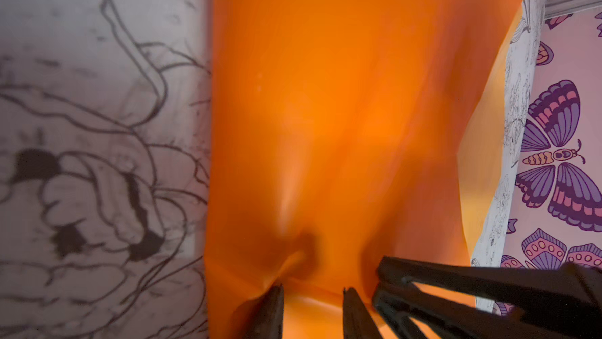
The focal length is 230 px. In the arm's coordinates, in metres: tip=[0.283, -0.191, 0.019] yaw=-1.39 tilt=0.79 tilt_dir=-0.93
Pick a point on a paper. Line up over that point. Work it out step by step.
Paper: at (334, 113)
Where the gripper would land: (298, 293)
Error right in the picture ≈ 0.008 m
Error up in the picture ≈ 0.071 m
Picture right, in the arm's axes = (cos(yaw), sin(yaw)) = (cos(-1.39), sin(-1.39)) = (0.180, -0.984)
Picture up, in the arm's axes = (-sin(yaw), cos(yaw)) = (0.984, 0.180)
Move = error right × picture right + error up × picture up = 0.008 × (0.180, -0.984) + 0.071 × (0.984, 0.180) = (0.071, 0.005) m
New position = tip + move = (0.283, -0.191) + (0.071, 0.005) = (0.354, -0.186) m
Distance to move = √(0.071² + 0.005²) = 0.071 m
Lined up before moving (within 0.02 m)? 0.071 ≥ 0.02, so no
